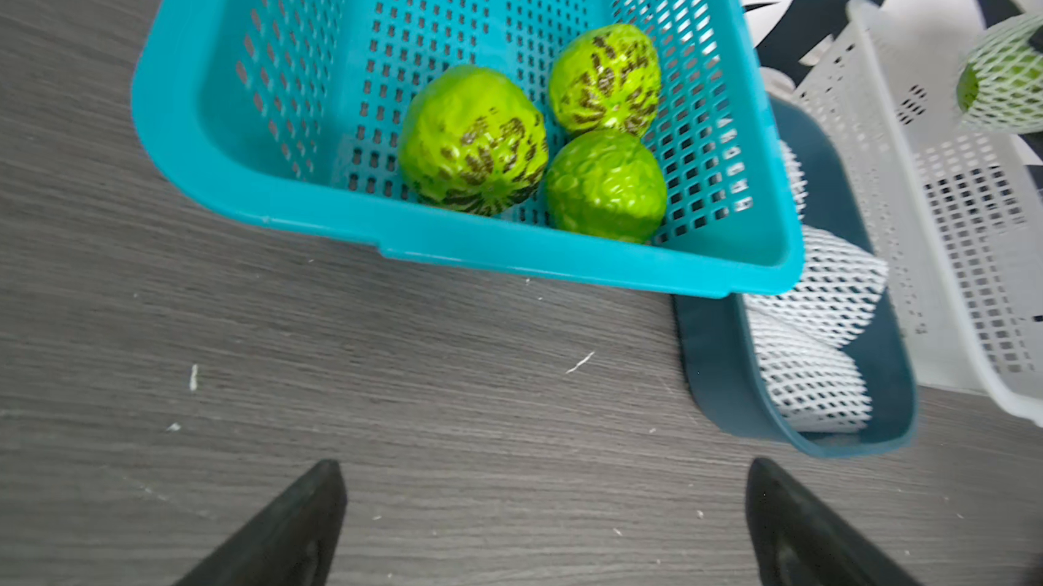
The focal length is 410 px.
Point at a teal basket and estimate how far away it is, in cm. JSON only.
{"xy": [327, 0], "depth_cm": 21.3}
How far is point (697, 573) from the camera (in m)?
0.236
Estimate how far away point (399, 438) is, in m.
0.193
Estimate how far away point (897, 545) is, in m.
0.313
